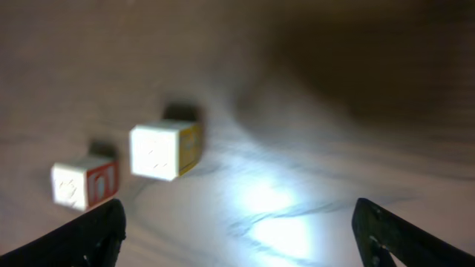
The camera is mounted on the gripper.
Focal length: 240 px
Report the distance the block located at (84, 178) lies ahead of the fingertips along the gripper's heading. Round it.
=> 0.07 metres
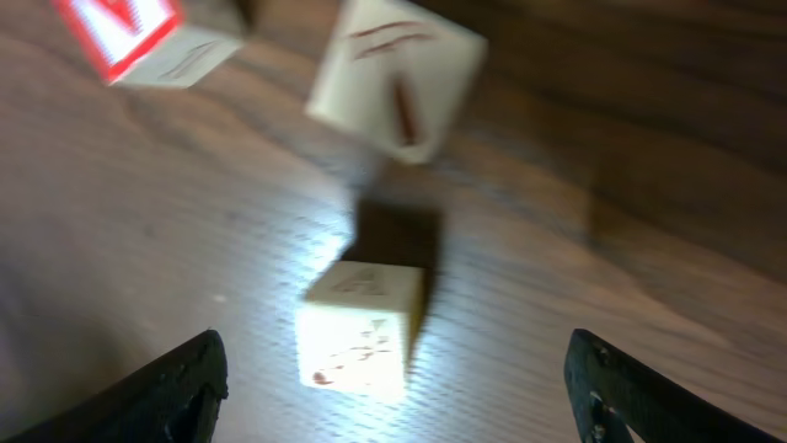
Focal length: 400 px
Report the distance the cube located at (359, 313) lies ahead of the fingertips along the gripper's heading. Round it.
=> 0.02 metres
